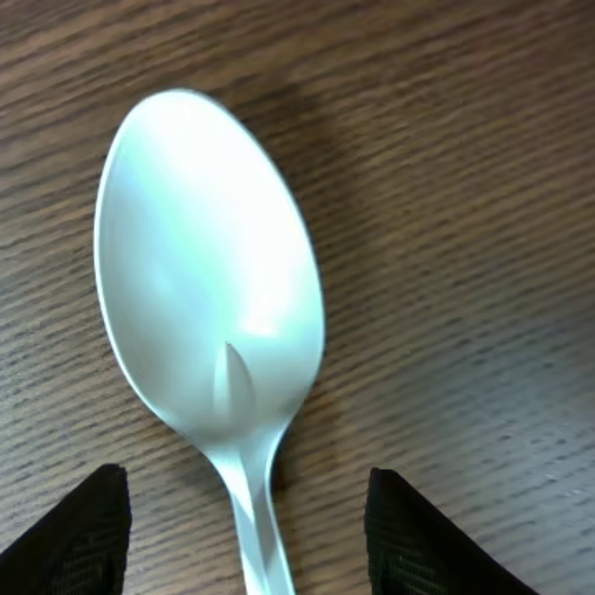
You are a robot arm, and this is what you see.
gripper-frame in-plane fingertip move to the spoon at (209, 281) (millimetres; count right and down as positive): -7, -33
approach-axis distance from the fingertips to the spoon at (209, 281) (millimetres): 16
